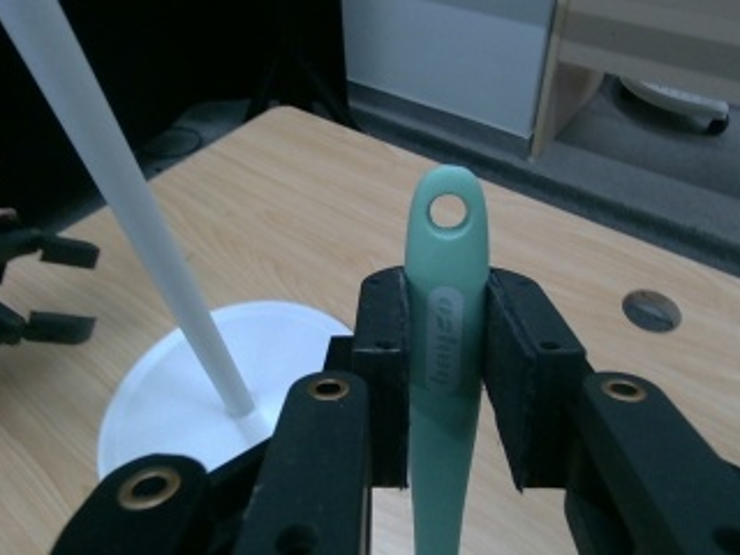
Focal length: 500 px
<question>What is the depth value of the handle @ (445, 336)? A rough figure will do. Don't use digits.</question>
<answer>Four inches</answer>
<question>What is the depth value of the spot at pixel (442, 77)? A rough figure will do. Don't use digits.</question>
<answer>Sixty-five inches</answer>
<question>What is the depth value of the spot at pixel (105, 130)? A rough figure will do. Don't use digits.</question>
<answer>Eight inches</answer>
<question>What is the depth value of the spot at pixel (292, 130)? A rough figure will do. Don't use digits.</question>
<answer>Twenty-six inches</answer>
<question>What is the depth value of the spot at pixel (17, 482)? A rough figure will do. Don't use digits.</question>
<answer>Fourteen inches</answer>
<question>What is the depth value of the spot at pixel (95, 371)? A rough figure will do. Don't use digits.</question>
<answer>Seventeen inches</answer>
<question>depth from camera for the spot at pixel (250, 183)
A rough figure will do. Don't use digits.</question>
<answer>Twenty-three inches</answer>
